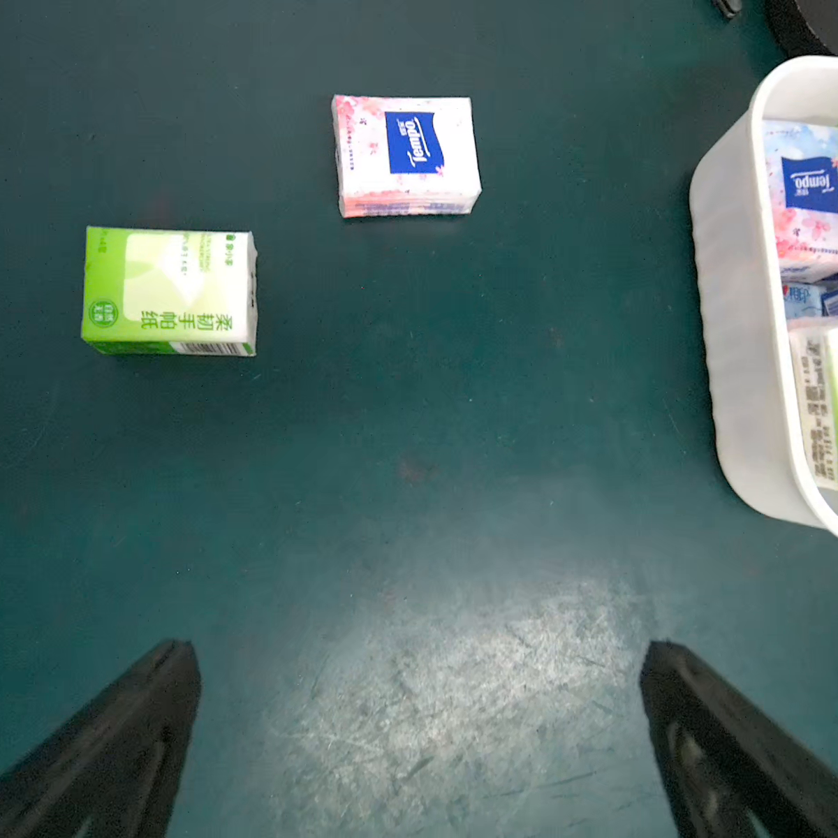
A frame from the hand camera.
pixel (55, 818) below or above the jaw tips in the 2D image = below
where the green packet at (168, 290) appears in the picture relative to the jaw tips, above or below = above
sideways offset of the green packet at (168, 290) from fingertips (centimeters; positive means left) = 11.7
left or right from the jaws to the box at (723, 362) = right
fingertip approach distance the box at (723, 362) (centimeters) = 18.8
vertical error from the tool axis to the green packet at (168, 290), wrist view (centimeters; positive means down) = -3.6
